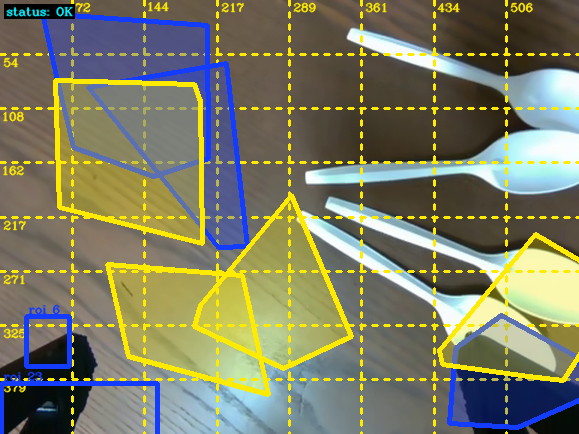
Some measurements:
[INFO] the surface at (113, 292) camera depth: 27.9 cm
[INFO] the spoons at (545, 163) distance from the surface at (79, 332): 33.0 cm
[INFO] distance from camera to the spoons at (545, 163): 23.3 cm
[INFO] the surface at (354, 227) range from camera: 25.6 cm
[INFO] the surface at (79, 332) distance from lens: 28.2 cm
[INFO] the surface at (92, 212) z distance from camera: 28.4 cm
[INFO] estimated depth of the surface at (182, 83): 27.8 cm
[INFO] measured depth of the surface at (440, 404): 24.3 cm
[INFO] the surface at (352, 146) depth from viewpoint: 25.8 cm
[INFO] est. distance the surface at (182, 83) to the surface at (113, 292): 15.9 cm
